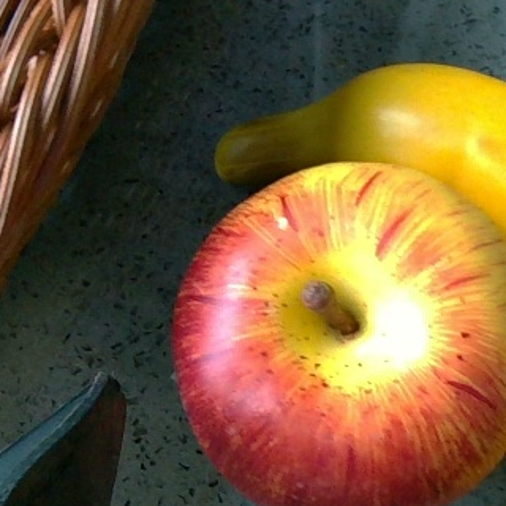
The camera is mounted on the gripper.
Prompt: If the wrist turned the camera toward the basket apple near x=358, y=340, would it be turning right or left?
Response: right

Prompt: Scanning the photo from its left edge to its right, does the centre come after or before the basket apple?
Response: before

